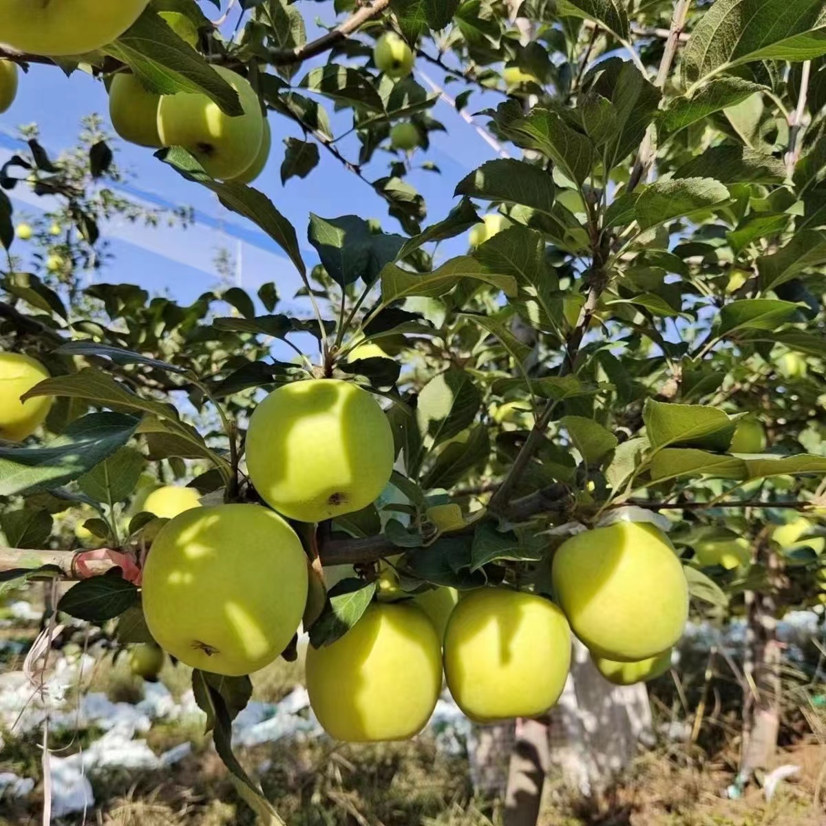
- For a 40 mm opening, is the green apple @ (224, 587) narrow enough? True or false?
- false
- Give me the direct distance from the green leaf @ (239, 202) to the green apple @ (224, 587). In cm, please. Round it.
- approximately 19 cm
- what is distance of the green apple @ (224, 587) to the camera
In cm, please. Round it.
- approximately 52 cm
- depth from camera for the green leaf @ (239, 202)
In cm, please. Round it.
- approximately 56 cm
